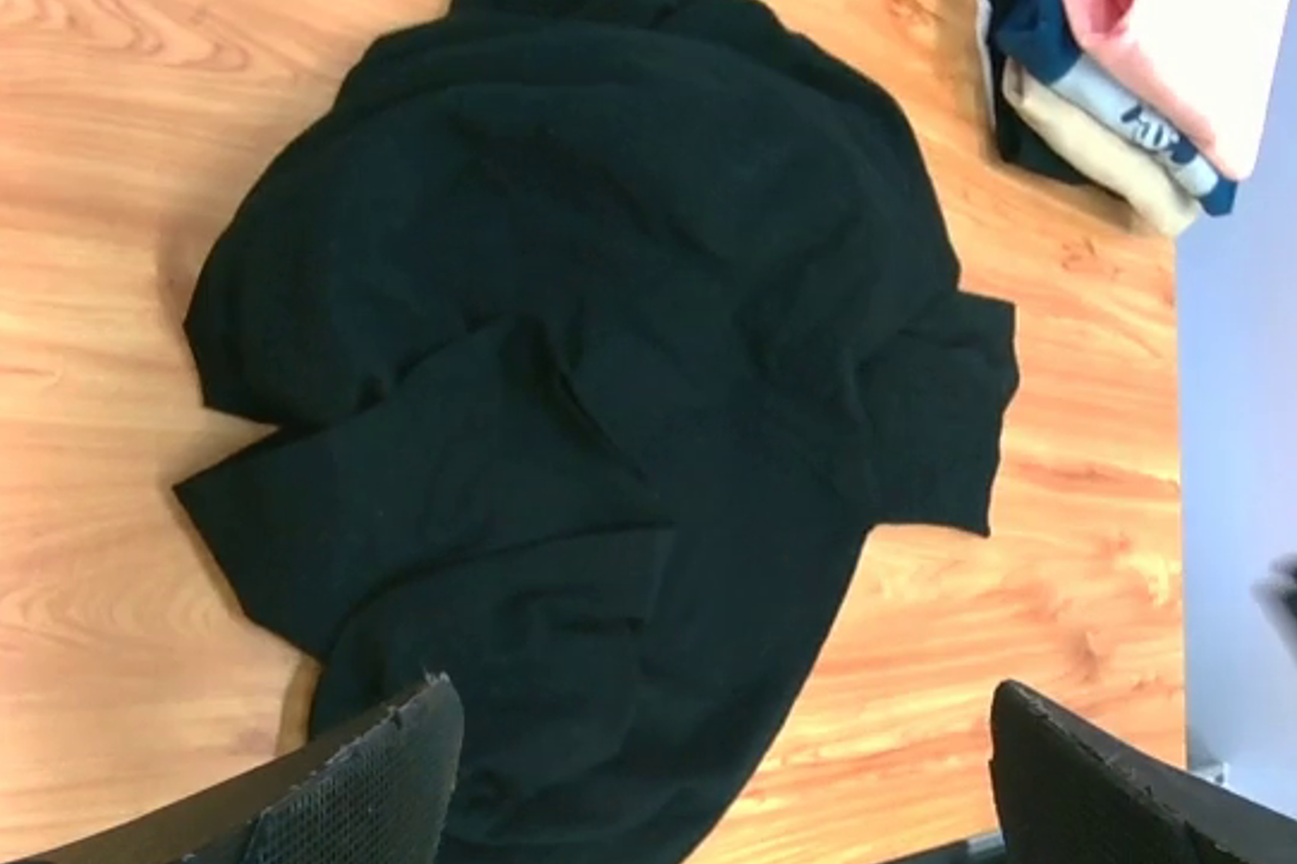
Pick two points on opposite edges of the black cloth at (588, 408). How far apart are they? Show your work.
True size ≈ 37.9 cm
Opposite edges: (384, 40), (770, 737)
Size in pixels = √((770 − 384)² + (737 − 40)²) = 797 px
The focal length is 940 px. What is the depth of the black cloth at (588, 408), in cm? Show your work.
Depth = focal length × true size ÷ size in pixels = 940 × 37.9 ÷ 797 = 44.7 cm
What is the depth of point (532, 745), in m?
0.40
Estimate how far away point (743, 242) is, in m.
0.51
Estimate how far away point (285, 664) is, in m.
0.37
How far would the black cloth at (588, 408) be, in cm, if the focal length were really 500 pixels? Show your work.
Depth = focal length × true size ÷ size in pixels = 500 × 37.9 ÷ 797 = 23.8 cm
